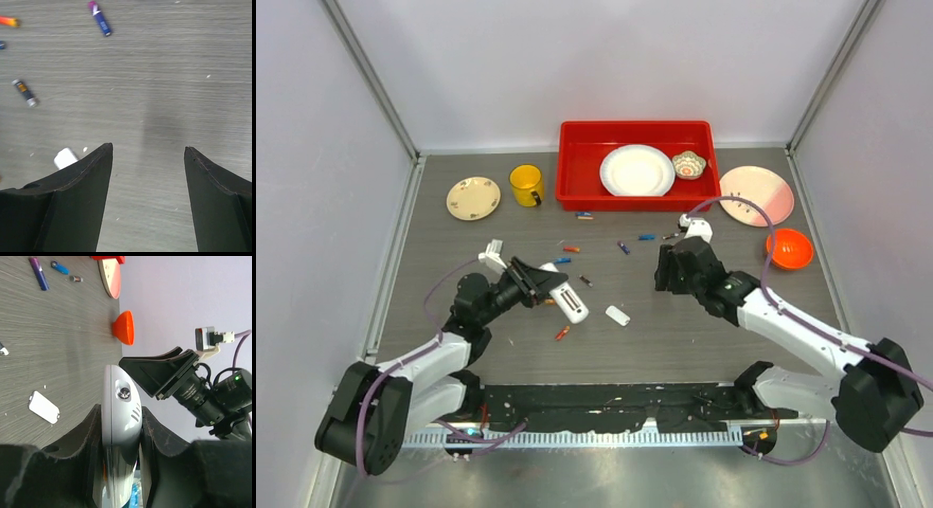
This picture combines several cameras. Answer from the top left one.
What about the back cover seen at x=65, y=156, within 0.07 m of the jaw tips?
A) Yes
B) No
B
